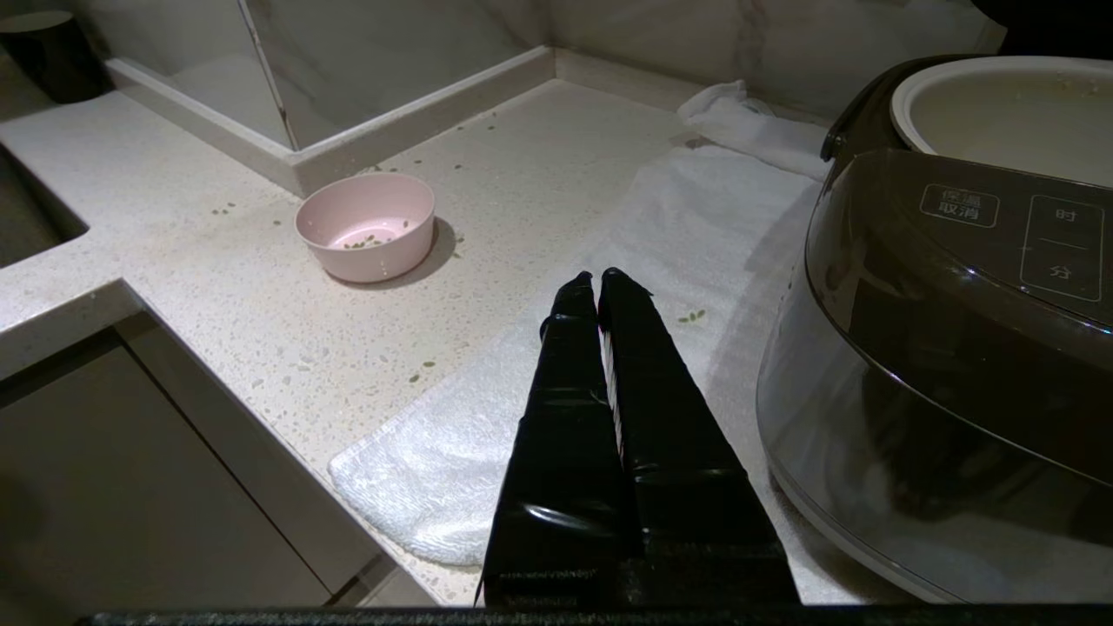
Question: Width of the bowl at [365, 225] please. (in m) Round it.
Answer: about 0.12 m

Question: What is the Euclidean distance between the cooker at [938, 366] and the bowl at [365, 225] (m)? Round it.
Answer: about 0.48 m

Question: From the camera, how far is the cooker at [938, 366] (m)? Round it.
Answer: about 0.18 m

